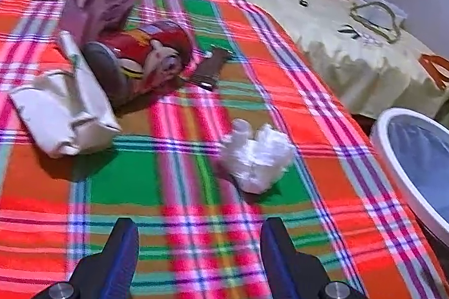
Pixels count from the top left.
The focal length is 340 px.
**Question:** Do you know how wide the crumpled white tissue wad @ (x=257, y=157) is?
A. 4.5 centimeters
B. 9.5 centimeters
**Answer:** A.

**Question:** How far is the crumpled white tissue wad @ (x=257, y=157) from where the picture was taken?
A. 20.6 centimeters
B. 41.9 centimeters
**Answer:** A.

